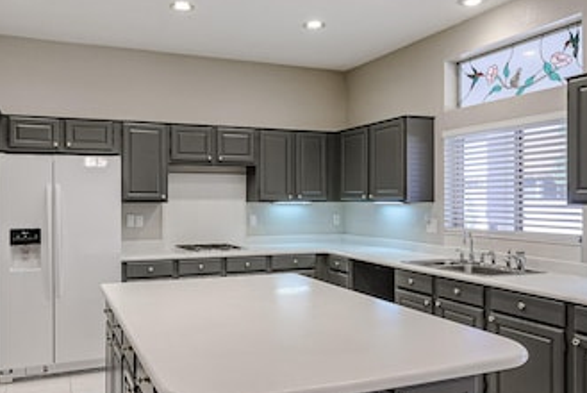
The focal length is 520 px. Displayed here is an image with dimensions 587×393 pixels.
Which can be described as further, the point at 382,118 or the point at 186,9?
the point at 382,118

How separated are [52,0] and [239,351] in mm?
3230

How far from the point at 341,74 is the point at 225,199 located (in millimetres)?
2044

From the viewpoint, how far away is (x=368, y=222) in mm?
5736

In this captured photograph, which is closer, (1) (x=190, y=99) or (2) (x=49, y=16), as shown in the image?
(2) (x=49, y=16)

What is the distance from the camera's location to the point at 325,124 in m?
6.06

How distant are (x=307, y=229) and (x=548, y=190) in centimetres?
270

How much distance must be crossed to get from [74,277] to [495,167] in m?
3.47

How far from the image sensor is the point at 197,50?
5114 millimetres

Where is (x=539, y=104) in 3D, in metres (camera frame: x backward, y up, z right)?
(-3.87, 0.64, 1.70)

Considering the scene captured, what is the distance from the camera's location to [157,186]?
473 centimetres

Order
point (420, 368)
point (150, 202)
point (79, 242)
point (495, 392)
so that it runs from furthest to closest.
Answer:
point (150, 202)
point (79, 242)
point (495, 392)
point (420, 368)

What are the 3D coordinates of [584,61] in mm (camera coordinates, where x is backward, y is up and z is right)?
(-3565, 863, 1837)

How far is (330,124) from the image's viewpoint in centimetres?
608

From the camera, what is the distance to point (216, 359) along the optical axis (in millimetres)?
1570

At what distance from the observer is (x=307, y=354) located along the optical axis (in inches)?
65.8

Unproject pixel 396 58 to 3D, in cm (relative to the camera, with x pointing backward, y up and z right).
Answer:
(-529, 136, 99)

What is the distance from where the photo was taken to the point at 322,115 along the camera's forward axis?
19.8ft

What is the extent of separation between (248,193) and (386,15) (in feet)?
7.38

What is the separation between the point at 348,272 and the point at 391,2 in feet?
7.64

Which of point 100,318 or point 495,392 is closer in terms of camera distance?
point 495,392

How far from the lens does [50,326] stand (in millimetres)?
3981

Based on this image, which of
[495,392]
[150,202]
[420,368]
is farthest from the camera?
[150,202]
